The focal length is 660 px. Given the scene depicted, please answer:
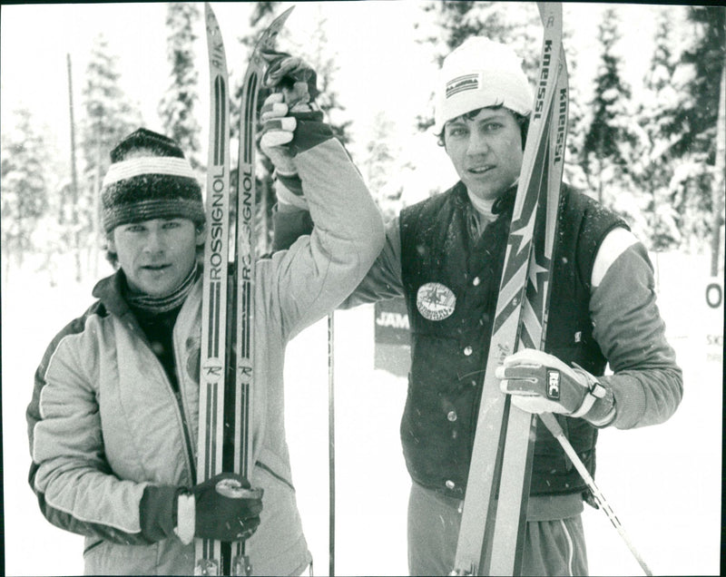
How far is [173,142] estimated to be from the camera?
59.9 inches

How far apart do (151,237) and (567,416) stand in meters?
1.06

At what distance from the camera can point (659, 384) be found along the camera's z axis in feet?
4.78

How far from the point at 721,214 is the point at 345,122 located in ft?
12.1

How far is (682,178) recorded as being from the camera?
670 centimetres

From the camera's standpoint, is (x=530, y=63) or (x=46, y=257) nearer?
(x=530, y=63)

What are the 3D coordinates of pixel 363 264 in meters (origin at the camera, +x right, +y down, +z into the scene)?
(0.00, -0.05, 1.47)

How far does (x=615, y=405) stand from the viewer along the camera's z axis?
4.70 ft

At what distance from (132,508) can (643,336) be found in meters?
1.15

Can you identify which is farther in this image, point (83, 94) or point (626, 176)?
point (626, 176)

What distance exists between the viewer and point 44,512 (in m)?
1.40

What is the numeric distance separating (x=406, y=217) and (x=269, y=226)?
13.1ft

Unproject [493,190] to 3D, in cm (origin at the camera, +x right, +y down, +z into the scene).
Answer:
(32, -24, 164)

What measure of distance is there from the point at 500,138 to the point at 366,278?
1.65ft

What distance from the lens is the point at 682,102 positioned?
5.96 metres

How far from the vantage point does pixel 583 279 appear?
1.53 meters

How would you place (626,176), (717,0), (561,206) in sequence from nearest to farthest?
(561,206), (717,0), (626,176)

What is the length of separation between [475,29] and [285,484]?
3.00 meters

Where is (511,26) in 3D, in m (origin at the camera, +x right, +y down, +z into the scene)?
(0.88, -1.55, 3.94)

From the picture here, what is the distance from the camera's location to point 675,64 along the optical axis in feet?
17.5

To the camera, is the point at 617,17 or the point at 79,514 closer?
the point at 79,514

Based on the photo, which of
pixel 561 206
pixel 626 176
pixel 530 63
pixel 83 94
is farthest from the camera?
pixel 626 176

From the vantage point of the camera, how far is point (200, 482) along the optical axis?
4.76 feet
